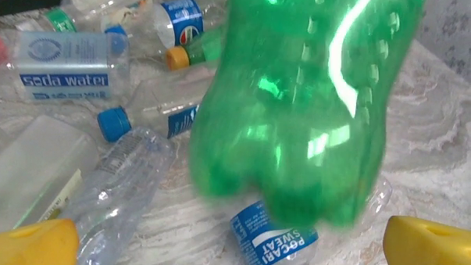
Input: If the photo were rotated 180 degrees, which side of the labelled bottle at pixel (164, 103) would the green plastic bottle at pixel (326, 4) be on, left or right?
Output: left
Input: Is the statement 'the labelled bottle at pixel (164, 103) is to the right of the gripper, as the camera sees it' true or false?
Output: false
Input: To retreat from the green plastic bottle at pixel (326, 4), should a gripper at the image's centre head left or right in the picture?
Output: left
